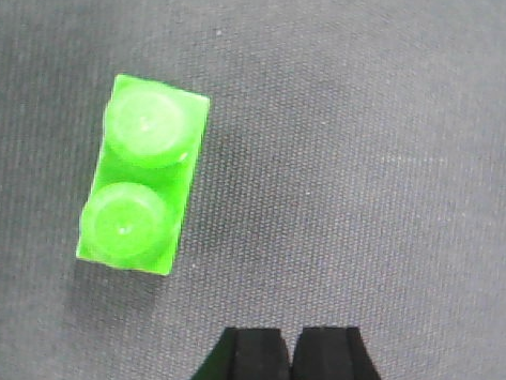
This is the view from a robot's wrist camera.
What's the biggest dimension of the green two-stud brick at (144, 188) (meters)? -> Looks like 0.06 meters.
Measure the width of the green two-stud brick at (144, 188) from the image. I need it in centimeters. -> The green two-stud brick at (144, 188): about 3 centimeters.
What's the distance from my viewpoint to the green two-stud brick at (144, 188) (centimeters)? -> That's 17 centimeters.
